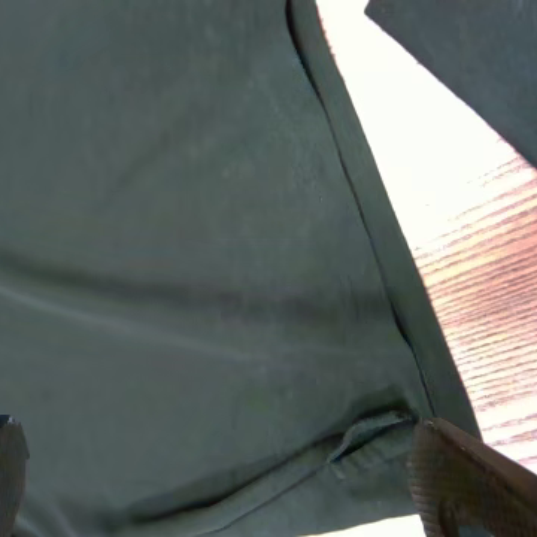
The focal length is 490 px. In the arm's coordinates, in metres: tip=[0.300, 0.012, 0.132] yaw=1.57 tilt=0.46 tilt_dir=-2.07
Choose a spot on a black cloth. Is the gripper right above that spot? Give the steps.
Black cloth: pixel (90, 254)
Going straight down, the gripper lands at: (340, 282)
Gap right in the picture ≈ -0.142 m
Gap up in the picture ≈ 0.001 m
Picture right, in the arm's axes = (cos(yaw), sin(yaw)) = (cos(1.57), sin(1.57)) = (0.001, 1.000)
Picture up, in the arm's axes = (-sin(yaw), cos(yaw)) = (-1.000, 0.001)
Move = gap right * picture right + gap up * picture up = -0.142 * (0.001, 1.000) + 0.001 * (-1.000, 0.001) = (-0.001, -0.142) m
New position = tip + move = (0.300, 0.012) + (-0.001, -0.142) = (0.299, -0.130) m
Distance to move = sqrt((-0.001)^2 + (-0.142)^2) = 0.142 m
Lined up (within 0.02 m)? 0.142 >= 0.02, so no
